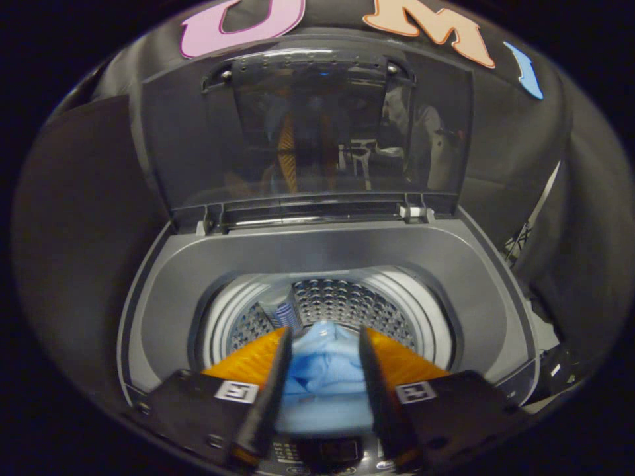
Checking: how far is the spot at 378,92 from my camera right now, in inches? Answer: 5.7 in.
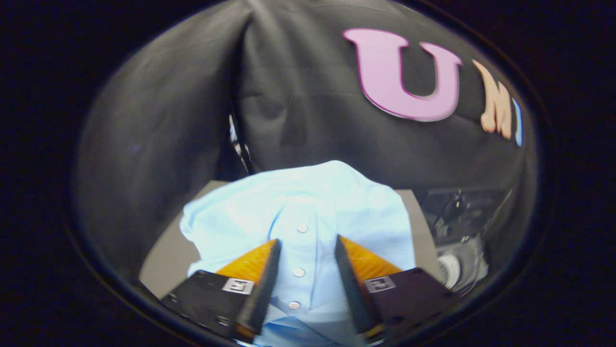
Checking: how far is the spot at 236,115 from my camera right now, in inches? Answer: 12.9 in.
